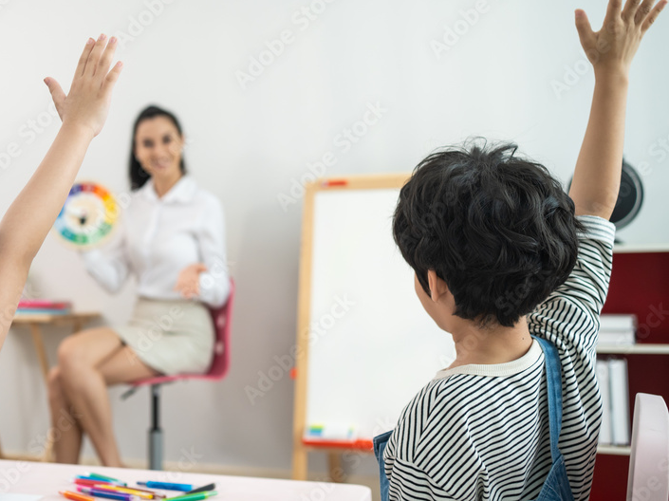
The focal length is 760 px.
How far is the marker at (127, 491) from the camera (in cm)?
104.8
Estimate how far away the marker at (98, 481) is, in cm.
107.6
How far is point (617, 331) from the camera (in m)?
2.629
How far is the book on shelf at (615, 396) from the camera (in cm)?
256.2
